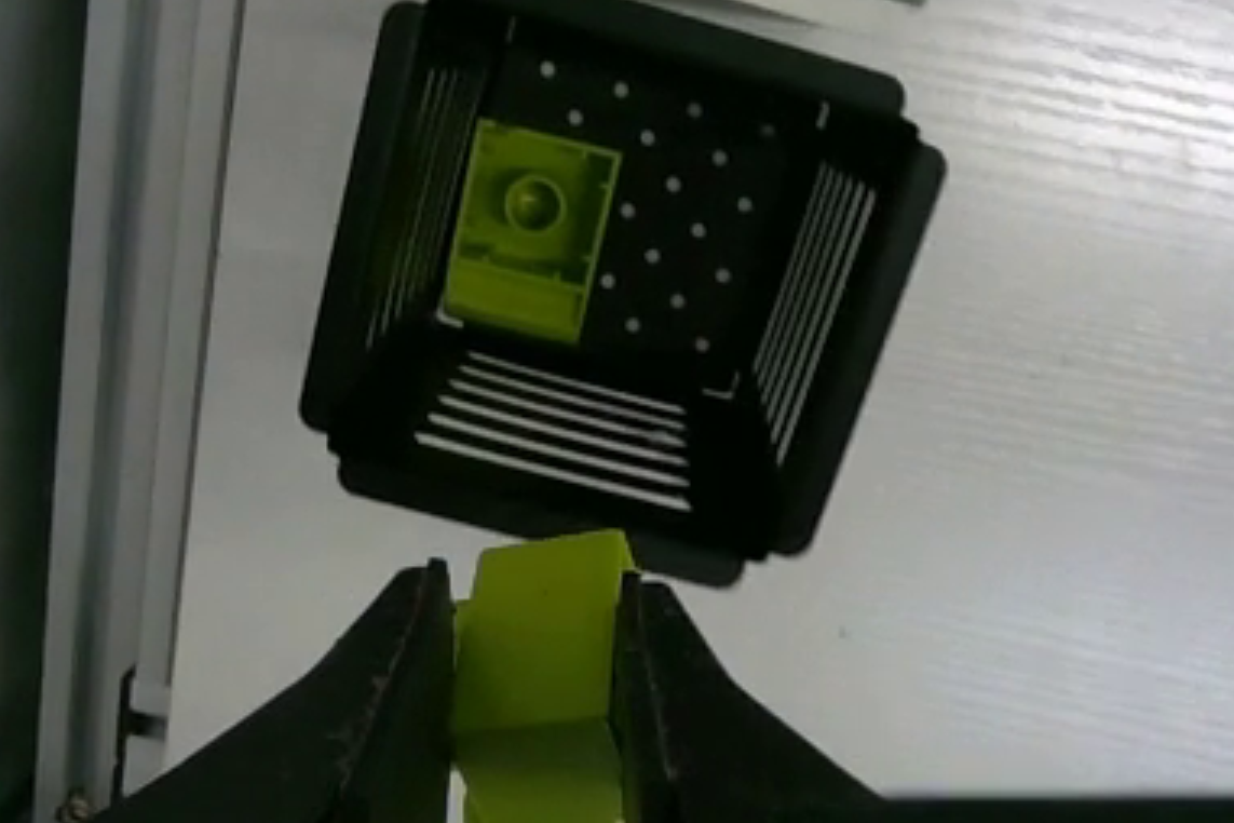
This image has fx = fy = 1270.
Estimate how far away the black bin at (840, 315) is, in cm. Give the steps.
Physical size ≈ 8.5 cm
Edges: (340, 203), (879, 357)
Size in pixels = √((879 − 340)² + (357 − 203)²) = 561 px
Depth = focal length × physical size / size in pixels = 1270 × 8.5 / 561 = 19.2 cm
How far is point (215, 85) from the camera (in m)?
0.304
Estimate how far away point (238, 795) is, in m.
0.083
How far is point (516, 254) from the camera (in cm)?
29.3
